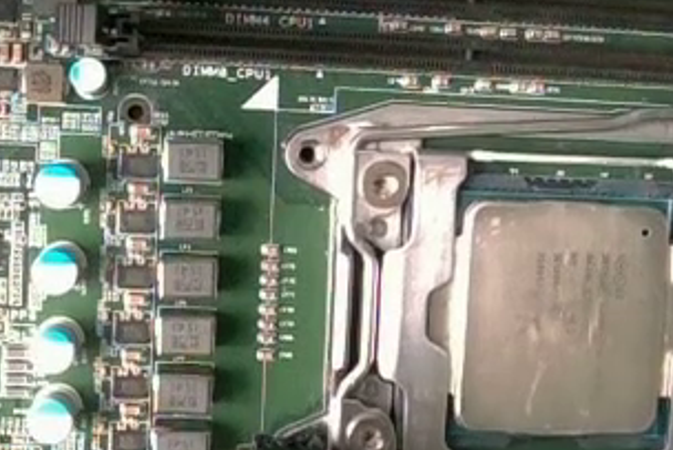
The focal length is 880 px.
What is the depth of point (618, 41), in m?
0.166
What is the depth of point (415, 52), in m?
0.163
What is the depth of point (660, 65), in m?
0.166
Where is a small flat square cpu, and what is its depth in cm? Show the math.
Position in the image: (567, 318)
Opposite edges: (557, 200), (557, 435)
Size in pixels = 435 - 200 = 235 px
Real size: about 4.4 cm
Depth = focal length * real size / size in pixels = 880 * 4.4 / 235 = 16.5 cm
